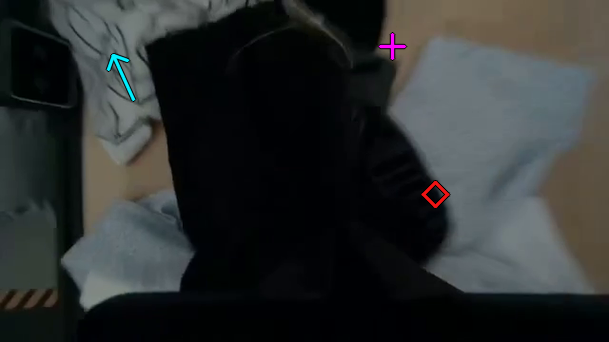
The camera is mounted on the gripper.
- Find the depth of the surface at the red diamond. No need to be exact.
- The camera is 7 inches from the surface at the red diamond.
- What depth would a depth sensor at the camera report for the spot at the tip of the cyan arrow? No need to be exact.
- 8 inches or so.
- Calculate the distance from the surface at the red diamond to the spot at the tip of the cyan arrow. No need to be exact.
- Close to 9 inches.
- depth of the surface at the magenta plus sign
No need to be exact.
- I'd say 8 inches.
